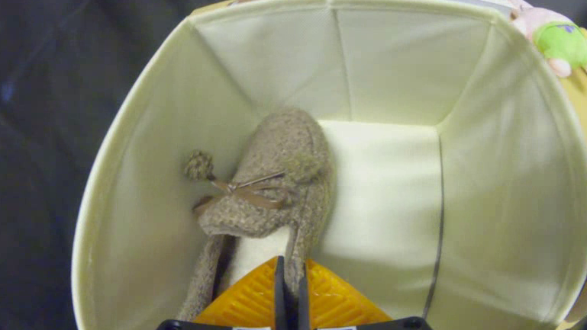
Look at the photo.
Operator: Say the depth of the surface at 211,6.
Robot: The z-distance from the camera to the surface at 211,6 is 0.500 m.
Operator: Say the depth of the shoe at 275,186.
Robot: The z-distance from the camera to the shoe at 275,186 is 0.148 m.
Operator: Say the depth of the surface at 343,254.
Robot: The z-distance from the camera to the surface at 343,254 is 0.203 m.
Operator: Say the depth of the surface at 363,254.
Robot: The z-distance from the camera to the surface at 363,254 is 0.198 m.
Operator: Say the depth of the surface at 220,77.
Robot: The z-distance from the camera to the surface at 220,77 is 0.183 m.
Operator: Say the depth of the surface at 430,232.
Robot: The z-distance from the camera to the surface at 430,232 is 0.184 m.
